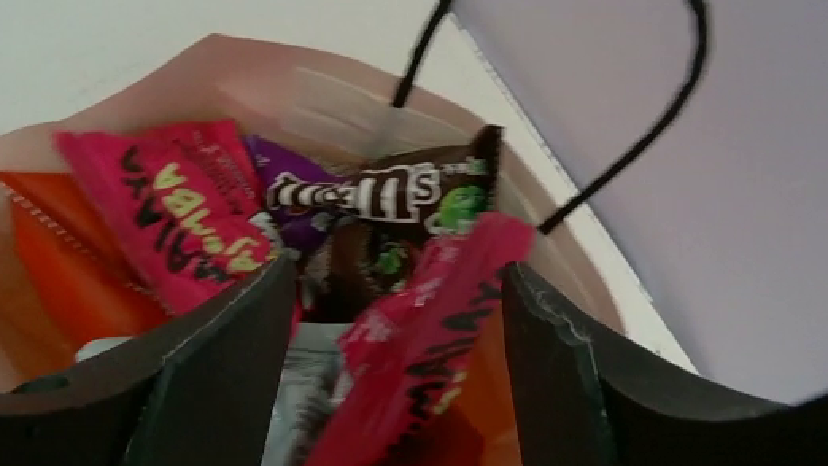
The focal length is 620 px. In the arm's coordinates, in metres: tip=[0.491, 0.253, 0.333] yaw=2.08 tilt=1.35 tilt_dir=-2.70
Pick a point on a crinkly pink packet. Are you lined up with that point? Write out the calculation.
Crinkly pink packet: at (423, 358)
Spot straight below the gripper: (368, 313)
Offset right in the picture ≈ 0.013 m
Offset up in the picture ≈ -0.014 m
Picture right, in the arm's axes = (cos(yaw), sin(yaw)) = (cos(2.08), sin(2.08)) = (-0.487, 0.873)
Picture up, in the arm's axes = (-sin(yaw), cos(yaw)) = (-0.873, -0.487)
Move = offset right × picture right + offset up × picture up = 0.013 × (-0.487, 0.873) + (-0.014) × (-0.873, -0.487) = (0.006, 0.018) m
New position = tip + move = (0.491, 0.253) + (0.006, 0.018) = (0.497, 0.271) m
Distance to move = √(0.006² + 0.018²) = 0.019 m
Lined up (within 0.02 m)? 0.019 < 0.02, so yes
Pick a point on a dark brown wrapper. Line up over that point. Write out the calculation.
Dark brown wrapper: at (383, 199)
Spot straight below the gripper: (368, 313)
Offset right in the picture ≈ 0.008 m
Offset up in the picture ≈ 0.049 m
Picture right, in the arm's axes = (cos(yaw), sin(yaw)) = (cos(2.08), sin(2.08)) = (-0.487, 0.873)
Picture up, in the arm's axes = (-sin(yaw), cos(yaw)) = (-0.873, -0.487)
Move = offset right × picture right + offset up × picture up = 0.008 × (-0.487, 0.873) + 0.049 × (-0.873, -0.487) = (-0.047, -0.017) m
New position = tip + move = (0.491, 0.253) + (-0.047, -0.017) = (0.444, 0.236) m
Distance to move = √((-0.047)² + (-0.017)²) = 0.050 m
Lined up before the move (within 0.02 m)? 0.050 ≥ 0.02, so no
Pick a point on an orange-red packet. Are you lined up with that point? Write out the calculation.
Orange-red packet: at (65, 263)
Spot straight below the gripper: (368, 313)
Offset right in the picture ≈ -0.087 m
Offset up in the picture ≈ 0.014 m
Picture right, in the arm's axes = (cos(yaw), sin(yaw)) = (cos(2.08), sin(2.08)) = (-0.487, 0.873)
Picture up, in the arm's axes = (-sin(yaw), cos(yaw)) = (-0.873, -0.487)
Move = offset right × picture right + offset up × picture up = -0.087 × (-0.487, 0.873) + 0.014 × (-0.873, -0.487) = (0.030, -0.083) m
New position = tip + move = (0.491, 0.253) + (0.030, -0.083) = (0.521, 0.170) m
Distance to move = √(0.030² + (-0.083)²) = 0.088 m
Lined up (within 0.02 m)? 0.088 ≥ 0.02, so no
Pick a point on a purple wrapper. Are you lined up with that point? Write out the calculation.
Purple wrapper: at (283, 170)
Spot straight below the gripper: (368, 313)
Offset right in the picture ≈ -0.026 m
Offset up in the picture ≈ 0.070 m
Picture right, in the arm's axes = (cos(yaw), sin(yaw)) = (cos(2.08), sin(2.08)) = (-0.487, 0.873)
Picture up, in the arm's axes = (-sin(yaw), cos(yaw)) = (-0.873, -0.487)
Move = offset right × picture right + offset up × picture up = -0.026 × (-0.487, 0.873) + 0.070 × (-0.873, -0.487) = (-0.048, -0.057) m
New position = tip + move = (0.491, 0.253) + (-0.048, -0.057) = (0.443, 0.196) m
Distance to move = √((-0.048)² + (-0.057)²) = 0.075 m
Lined up (within 0.02 m)? 0.075 ≥ 0.02, so no
